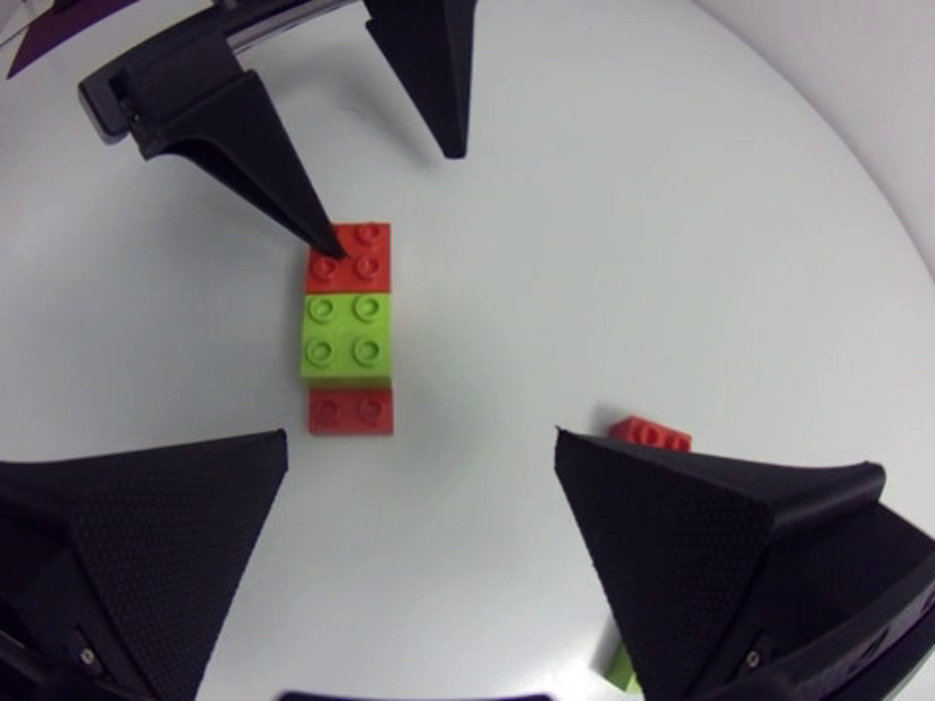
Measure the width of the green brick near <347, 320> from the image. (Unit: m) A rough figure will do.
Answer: Roughly 0.03 m.
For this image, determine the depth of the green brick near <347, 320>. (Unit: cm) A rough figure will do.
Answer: 15 cm from the camera.
